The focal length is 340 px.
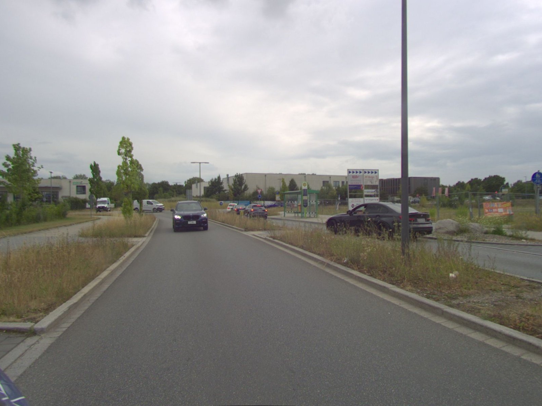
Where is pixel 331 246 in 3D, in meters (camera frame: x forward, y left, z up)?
(8.93, -1.57, -1.10)

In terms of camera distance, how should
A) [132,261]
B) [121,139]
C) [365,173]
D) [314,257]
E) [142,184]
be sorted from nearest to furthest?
[314,257] < [132,261] < [365,173] < [121,139] < [142,184]

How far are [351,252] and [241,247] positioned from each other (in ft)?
13.6

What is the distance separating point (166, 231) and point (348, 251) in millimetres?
15719

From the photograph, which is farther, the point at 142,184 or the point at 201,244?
the point at 142,184

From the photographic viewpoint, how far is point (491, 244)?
11705 millimetres

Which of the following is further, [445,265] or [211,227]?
[211,227]

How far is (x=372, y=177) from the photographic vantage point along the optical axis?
21421 millimetres

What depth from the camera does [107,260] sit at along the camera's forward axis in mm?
8072

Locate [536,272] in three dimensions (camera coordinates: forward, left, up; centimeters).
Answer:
(691, -526, -133)

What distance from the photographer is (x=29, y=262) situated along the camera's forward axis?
7860 millimetres

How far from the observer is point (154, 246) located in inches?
484

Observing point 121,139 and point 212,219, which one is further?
point 212,219

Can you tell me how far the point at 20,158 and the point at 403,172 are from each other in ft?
100.0

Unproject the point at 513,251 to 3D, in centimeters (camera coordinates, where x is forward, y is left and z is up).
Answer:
(1027, -714, -141)

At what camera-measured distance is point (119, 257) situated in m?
9.03

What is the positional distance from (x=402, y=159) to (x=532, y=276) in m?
3.12

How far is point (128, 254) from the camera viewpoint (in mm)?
9533

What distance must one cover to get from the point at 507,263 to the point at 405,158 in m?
3.73

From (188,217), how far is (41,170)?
80.6 ft

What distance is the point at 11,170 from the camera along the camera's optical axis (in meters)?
26.4

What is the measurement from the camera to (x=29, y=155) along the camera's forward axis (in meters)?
32.4

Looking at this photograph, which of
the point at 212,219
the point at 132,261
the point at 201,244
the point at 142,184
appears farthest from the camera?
the point at 142,184
